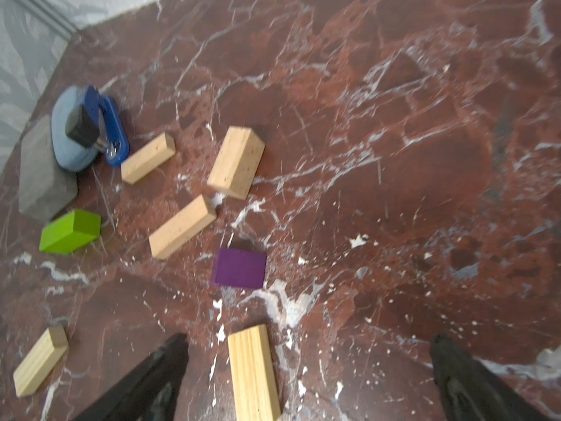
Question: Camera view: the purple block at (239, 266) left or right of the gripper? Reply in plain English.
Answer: In the photo, the purple block at (239, 266) is found to the left of the gripper.

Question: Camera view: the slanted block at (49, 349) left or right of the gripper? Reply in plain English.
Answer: In the photo, the slanted block at (49, 349) is found to the left of the gripper.

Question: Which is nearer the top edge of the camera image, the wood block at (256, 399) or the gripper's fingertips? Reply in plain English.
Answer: The gripper's fingertips are nearer the top of the camera image than the wood block at (256, 399).

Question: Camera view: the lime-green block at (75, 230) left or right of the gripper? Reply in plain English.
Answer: In the photo, the lime-green block at (75, 230) is found to the left of the gripper.

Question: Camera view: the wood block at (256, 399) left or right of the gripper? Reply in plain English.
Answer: In the photo, the wood block at (256, 399) is found to the left of the gripper.

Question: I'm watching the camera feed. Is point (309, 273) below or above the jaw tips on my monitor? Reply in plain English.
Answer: Point (309, 273) appears above the jaw tips in the 2D image.

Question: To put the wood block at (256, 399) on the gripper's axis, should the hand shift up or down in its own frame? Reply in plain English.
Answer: In the tool frame, the vertical direction toward the wood block at (256, 399) is down.

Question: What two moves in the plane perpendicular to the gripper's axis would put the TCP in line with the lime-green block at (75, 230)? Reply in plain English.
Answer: The in-plane displacement from the gripper axis to the lime-green block at (75, 230) amounts to 0.276 m to the left and 0.070 m down.

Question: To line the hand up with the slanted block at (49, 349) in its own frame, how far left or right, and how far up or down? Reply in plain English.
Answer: The alignment correction needed for the slanted block at (49, 349) in the gripper frame is 0.280 m to the left and 0.164 m down.

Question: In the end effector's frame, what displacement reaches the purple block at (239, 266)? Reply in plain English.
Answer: Measured from the fingertips in gripper coordinates, the purple block at (239, 266) lies 0.056 m to the left, 0.052 m down and 0.107 m forward.

